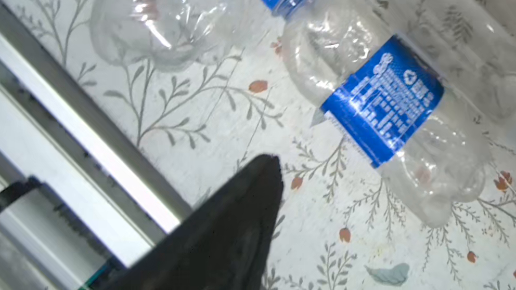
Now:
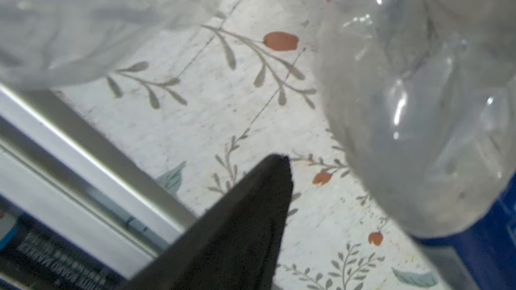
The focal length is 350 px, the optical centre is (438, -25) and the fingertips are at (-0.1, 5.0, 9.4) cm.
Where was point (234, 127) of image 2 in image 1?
[237, 152]
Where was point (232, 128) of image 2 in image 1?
[236, 153]
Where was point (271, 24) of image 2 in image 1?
[252, 76]
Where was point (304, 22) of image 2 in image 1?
[269, 71]
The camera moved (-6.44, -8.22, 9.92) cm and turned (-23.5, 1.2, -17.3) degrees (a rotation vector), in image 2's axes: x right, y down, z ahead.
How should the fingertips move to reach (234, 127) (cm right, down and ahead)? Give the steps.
In image 1: (237, 152)
Lens distortion: small
Without the rotation = (237, 152) rotated by (23.5, -1.2, 17.3) degrees = (223, -64)
Disparity in y = -64 - 127 = -191 px
Pixels from centre = -64 - (-25) = -39 px
Depth = (focal length * move down - pixels from centre * move ahead) / disparity = (350 * (-8.22) - (-39) * 9.92) / (-191) = (-2877 - (-386.88)) / (-191) = -2490.12 / (-191) = 13.0 cm
Right of the camera ≈ -7.6 cm
Down from the camera ≈ 5.3 cm
From the fingertips = (right, down, depth) - fingertips = (-7.6, 5.3, 13.0) - (-0.1, 5.0, 9.4) = (-7.5, 0.3, 3.6) cm
Between the fingers? no
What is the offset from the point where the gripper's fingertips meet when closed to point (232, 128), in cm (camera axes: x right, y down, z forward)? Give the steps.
In image 1: (236, 153)
Lens distortion: small
Without the rotation = (236, 153) rotated by (23.5, -1.2, 17.3) degrees = (222, -63)
Disparity in y = -63 - 128 = -191 px
Pixels from centre = -63 - (-25) = -38 px
Depth = (focal length * move down - pixels from centre * move ahead) / disparity = (350 * (-8.22) - (-38) * 9.92) / (-191) = (-2877 - (-376.96)) / (-191) = -2500.04 / (-191) = 13.1 cm
Right of the camera ≈ -7.7 cm
Down from the camera ≈ 5.4 cm
From the fingertips = (right, down, depth) - fingertips = (-7.7, 5.4, 13.1) - (-0.1, 5.0, 9.4) = (-7.6, 0.4, 3.7) cm
Between the fingers? no
